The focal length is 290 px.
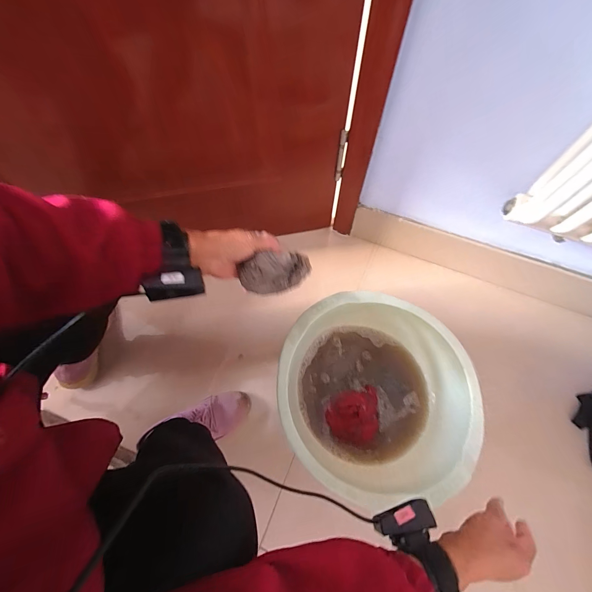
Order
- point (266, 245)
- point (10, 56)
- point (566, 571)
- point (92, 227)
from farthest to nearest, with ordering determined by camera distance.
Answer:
point (566, 571) > point (10, 56) > point (266, 245) > point (92, 227)

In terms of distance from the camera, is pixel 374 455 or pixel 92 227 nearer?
pixel 92 227

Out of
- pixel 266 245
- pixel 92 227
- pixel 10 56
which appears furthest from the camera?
pixel 10 56

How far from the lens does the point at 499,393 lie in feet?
2.933

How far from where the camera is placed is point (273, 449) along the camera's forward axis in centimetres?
61.7

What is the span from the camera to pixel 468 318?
86.5cm

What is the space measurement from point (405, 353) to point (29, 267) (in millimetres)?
684

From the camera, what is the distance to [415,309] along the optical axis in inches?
24.05

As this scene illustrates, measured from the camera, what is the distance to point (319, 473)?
1.632 ft

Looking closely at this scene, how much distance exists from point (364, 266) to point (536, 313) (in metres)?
0.483

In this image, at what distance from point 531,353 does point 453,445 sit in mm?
468

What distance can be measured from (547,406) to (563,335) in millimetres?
215

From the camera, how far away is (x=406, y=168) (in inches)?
25.14

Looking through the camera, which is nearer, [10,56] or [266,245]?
[266,245]

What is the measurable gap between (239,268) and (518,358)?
34.90 inches

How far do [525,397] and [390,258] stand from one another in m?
0.579

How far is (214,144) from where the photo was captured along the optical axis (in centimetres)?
100.9

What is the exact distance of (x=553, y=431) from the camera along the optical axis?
823 mm

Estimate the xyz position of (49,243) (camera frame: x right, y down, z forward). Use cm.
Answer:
(-23.2, -4.9, 27.6)

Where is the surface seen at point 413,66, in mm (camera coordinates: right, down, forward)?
(188, -368, 468)

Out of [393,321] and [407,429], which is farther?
[393,321]

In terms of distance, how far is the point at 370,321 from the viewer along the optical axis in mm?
701

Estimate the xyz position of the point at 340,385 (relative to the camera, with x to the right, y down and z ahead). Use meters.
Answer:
(0.101, 0.203, 0.662)
